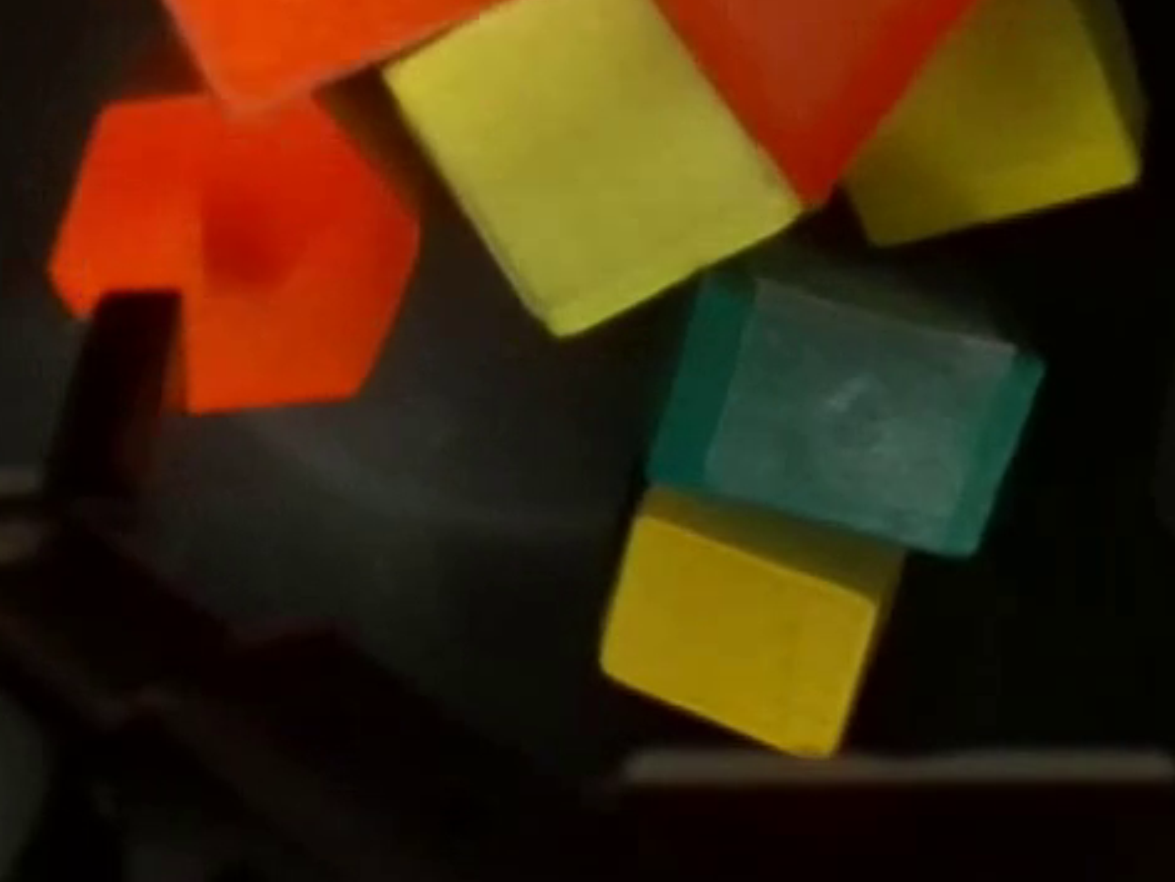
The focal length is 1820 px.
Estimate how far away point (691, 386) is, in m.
0.194
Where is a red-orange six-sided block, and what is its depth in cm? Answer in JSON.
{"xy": [286, 272], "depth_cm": 18.8}
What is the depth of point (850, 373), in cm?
18.5
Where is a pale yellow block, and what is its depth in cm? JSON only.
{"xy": [597, 137], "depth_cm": 16.8}
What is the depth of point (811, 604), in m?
0.191
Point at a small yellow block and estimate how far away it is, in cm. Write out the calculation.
Position in the image: (753, 622)
Edge pixels: (618, 576), (868, 659)
Apparent size = √((868 - 618)² + (659 - 576)²) = 263 px
Physical size ≈ 2.7 cm
Depth = focal length · physical size / apparent size = 1820 · 2.7 / 263 = 18.7 cm
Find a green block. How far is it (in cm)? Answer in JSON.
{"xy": [860, 401], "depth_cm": 18.6}
